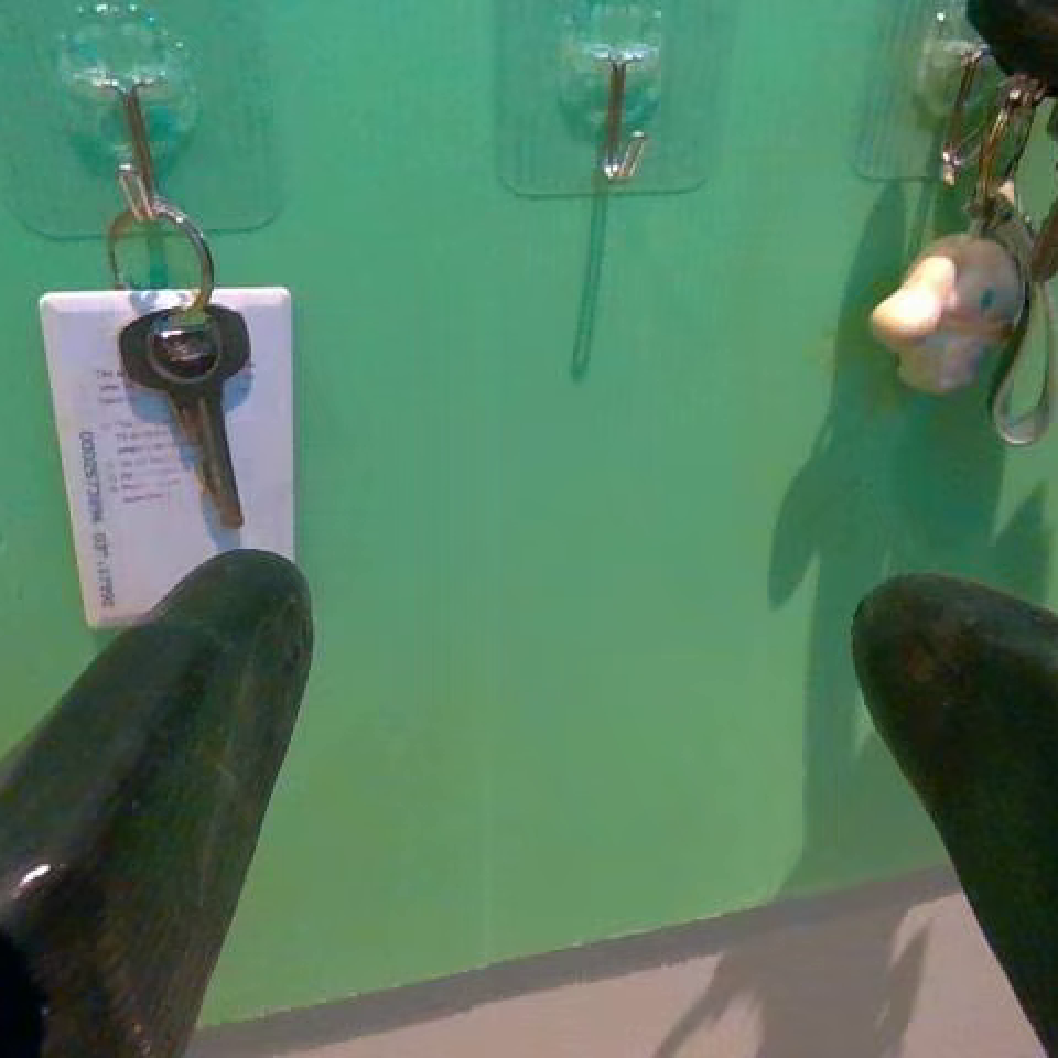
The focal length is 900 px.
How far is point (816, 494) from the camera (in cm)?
27.6
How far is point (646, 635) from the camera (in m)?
0.291
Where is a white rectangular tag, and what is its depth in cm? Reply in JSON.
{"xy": [177, 444], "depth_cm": 20.9}
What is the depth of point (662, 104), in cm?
20.7
